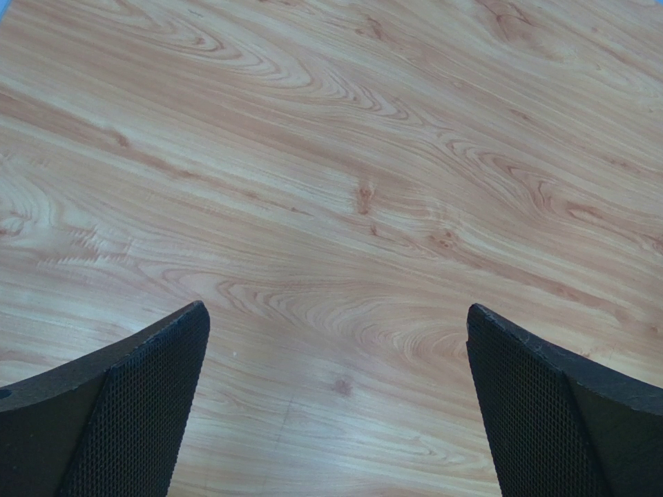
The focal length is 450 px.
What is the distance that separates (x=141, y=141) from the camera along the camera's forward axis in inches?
14.43

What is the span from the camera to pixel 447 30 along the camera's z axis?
48.0cm

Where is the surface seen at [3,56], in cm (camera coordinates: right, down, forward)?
(-25.3, -14.8, 34.8)

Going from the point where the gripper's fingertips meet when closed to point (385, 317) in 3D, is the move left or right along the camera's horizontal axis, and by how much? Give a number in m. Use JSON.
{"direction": "right", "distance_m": 0.047}

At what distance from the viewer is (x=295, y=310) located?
0.380 metres

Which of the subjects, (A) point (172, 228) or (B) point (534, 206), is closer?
(A) point (172, 228)

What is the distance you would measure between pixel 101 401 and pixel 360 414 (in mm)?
327

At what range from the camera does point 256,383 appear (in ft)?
1.181

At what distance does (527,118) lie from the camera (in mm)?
491

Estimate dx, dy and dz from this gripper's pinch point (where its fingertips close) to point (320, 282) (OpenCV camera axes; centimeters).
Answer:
(-1.2, 0.9, 24.1)

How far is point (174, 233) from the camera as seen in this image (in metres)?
0.361

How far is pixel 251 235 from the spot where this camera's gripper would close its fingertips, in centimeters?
24.3

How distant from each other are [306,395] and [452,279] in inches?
6.91

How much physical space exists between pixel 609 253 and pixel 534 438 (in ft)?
1.574

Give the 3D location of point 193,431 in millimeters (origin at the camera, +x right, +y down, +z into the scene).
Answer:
(-105, 139, 340)

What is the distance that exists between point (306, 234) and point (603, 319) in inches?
13.26

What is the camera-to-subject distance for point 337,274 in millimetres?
396

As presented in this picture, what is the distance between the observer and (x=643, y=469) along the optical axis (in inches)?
2.40

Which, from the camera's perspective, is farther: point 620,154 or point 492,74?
point 620,154

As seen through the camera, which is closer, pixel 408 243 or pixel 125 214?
pixel 125 214

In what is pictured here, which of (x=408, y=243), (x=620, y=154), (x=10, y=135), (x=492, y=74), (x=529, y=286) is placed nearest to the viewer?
(x=10, y=135)

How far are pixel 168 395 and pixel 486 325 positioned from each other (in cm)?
8.7

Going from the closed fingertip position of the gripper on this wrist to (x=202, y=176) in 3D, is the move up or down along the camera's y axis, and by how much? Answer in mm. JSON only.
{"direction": "up", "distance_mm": 81}

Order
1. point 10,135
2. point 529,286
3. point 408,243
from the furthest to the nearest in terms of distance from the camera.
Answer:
point 529,286
point 408,243
point 10,135

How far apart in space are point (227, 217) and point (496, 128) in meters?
0.300

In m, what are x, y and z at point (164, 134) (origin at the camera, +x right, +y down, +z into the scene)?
(-0.138, -0.094, 0.373)

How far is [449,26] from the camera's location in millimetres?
482
